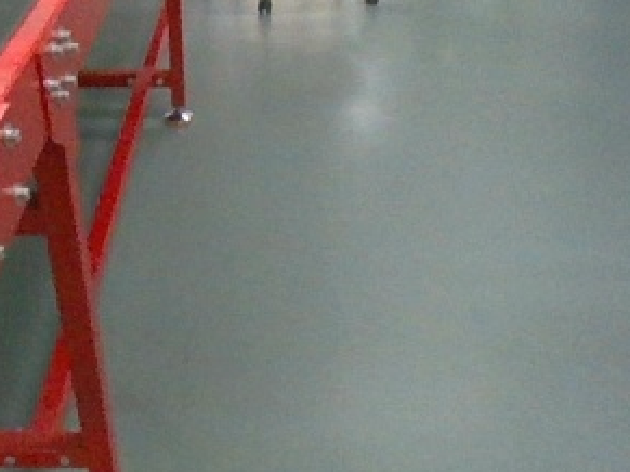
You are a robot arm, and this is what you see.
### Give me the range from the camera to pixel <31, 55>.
31.8 in

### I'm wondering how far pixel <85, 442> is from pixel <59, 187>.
17.5 in

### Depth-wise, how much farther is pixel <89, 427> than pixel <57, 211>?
8.9 in

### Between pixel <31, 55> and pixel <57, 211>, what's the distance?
8.6 in

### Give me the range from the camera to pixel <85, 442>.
47.8 in

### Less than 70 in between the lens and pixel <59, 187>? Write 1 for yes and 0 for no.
1

